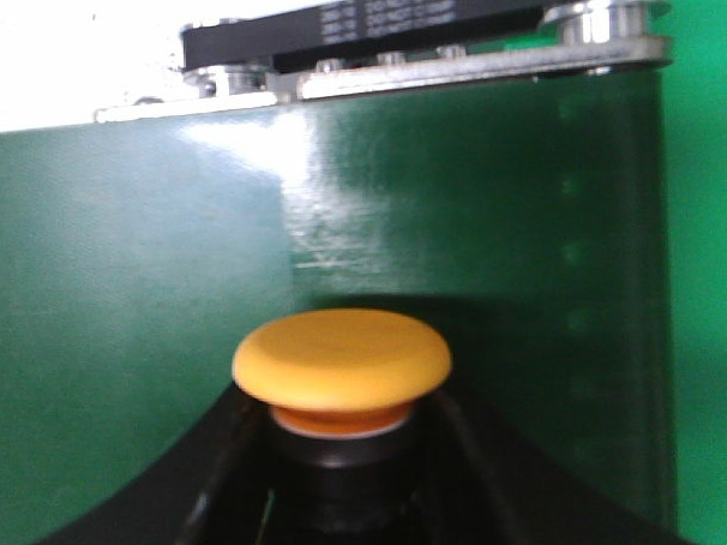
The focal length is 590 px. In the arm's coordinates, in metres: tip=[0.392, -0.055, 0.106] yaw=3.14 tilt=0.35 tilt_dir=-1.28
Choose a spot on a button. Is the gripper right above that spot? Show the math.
Button: pixel (341, 359)
Spot straight below the gripper: (354, 405)
Offset right in the image ≈ 0.001 m
Offset up in the image ≈ 0.014 m
Image right, in the arm's axes = (cos(yaw), sin(yaw)) = (cos(3.14), sin(3.14)) = (-1.000, 0.002)
Image up, in the arm's axes = (-sin(yaw), cos(yaw)) = (-0.002, -1.000)
Move = offset right × image right + offset up × image up = 0.001 × (-1.000, 0.002) + 0.014 × (-0.002, -1.000) = (-0.001, -0.014) m
Goal = tip + move = (0.392, -0.055) + (-0.001, -0.014) = (0.391, -0.069) m
Length of the move = √((-0.001)² + (-0.014)²) = 0.014 m
Lined up (within 0.02 m)? 0.014 < 0.02, so yes
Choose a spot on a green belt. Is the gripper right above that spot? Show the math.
Green belt: pixel (103, 269)
Spot straight below the gripper: (354, 405)
Offset right in the image ≈ -0.061 m
Offset up in the image ≈ 0.027 m
Image right, in the arm's axes = (cos(yaw), sin(yaw)) = (cos(3.14), sin(3.14)) = (-1.000, 0.002)
Image up, in the arm's axes = (-sin(yaw), cos(yaw)) = (-0.002, -1.000)
Move = offset right × image right + offset up × image up = -0.061 × (-1.000, 0.002) + 0.027 × (-0.002, -1.000) = (0.061, -0.027) m
Goal = tip + move = (0.392, -0.055) + (0.061, -0.027) = (0.453, -0.082) m
Length of the move = √(0.061² + (-0.027)²) = 0.067 m
Lined up (within 0.02 m)? 0.067 ≥ 0.02, so no
